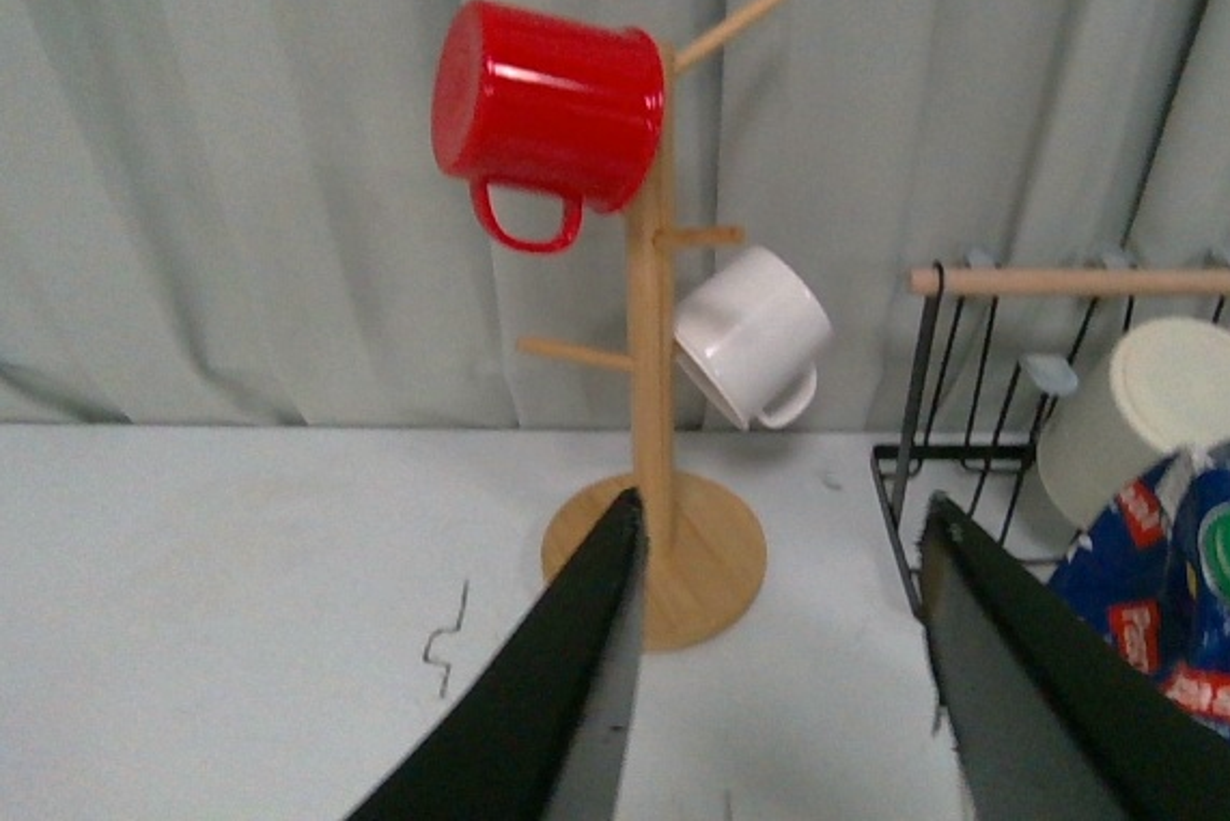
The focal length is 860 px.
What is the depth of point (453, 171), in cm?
31.4
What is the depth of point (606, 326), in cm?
51.0
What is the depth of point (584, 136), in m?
0.31
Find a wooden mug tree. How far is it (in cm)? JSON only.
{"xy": [705, 567], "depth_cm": 47.2}
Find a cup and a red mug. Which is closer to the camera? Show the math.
Cup: pixel (755, 326), depth ~ 41.4 cm
Red mug: pixel (548, 104), depth ~ 30.0 cm
Depths: 30.0 < 41.4
Answer: red mug
